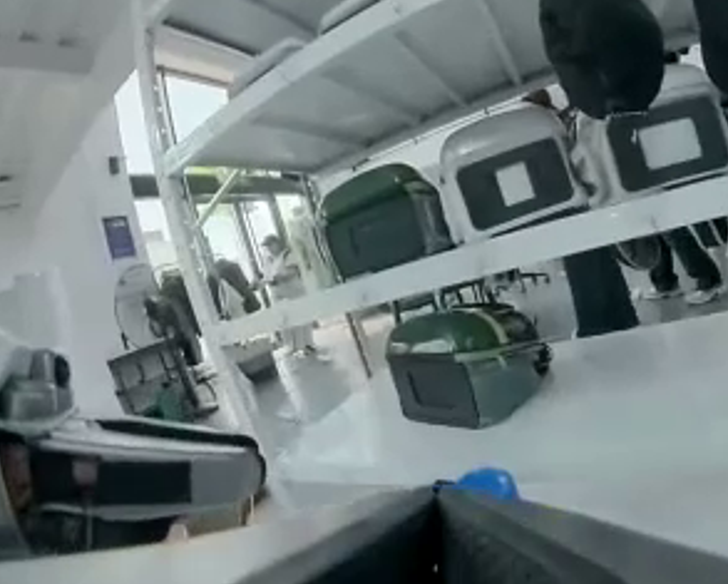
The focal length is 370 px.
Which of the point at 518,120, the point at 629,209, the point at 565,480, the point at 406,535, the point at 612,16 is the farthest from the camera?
the point at 518,120

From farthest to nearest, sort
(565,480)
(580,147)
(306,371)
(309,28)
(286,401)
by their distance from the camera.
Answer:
(306,371)
(286,401)
(309,28)
(580,147)
(565,480)

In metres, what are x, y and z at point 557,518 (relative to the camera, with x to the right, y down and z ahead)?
(0.046, 0.057, 0.076)

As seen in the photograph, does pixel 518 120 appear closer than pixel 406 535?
No

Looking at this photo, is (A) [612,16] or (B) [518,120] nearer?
(A) [612,16]

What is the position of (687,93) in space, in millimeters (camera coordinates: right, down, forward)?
(579, -386, 492)

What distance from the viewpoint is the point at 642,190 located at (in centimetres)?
55.8

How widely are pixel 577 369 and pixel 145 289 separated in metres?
4.223

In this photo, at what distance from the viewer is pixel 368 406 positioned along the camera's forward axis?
3.587 feet

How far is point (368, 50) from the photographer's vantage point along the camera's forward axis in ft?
2.159

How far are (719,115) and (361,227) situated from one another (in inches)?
32.12

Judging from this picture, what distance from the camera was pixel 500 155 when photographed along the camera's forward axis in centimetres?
74.1

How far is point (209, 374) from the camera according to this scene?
428.3cm

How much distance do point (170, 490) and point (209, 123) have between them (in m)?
0.803

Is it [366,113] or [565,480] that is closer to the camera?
[565,480]

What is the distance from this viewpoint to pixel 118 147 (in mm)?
4138

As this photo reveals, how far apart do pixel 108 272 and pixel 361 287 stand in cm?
408.5

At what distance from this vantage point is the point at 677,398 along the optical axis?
543 millimetres

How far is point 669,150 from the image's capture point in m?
0.527

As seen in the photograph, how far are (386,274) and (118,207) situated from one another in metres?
4.511

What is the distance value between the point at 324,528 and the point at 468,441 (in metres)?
0.715

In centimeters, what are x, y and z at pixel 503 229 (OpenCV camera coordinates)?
(29.6, -13.7, 76.5)

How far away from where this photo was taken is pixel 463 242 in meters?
0.835
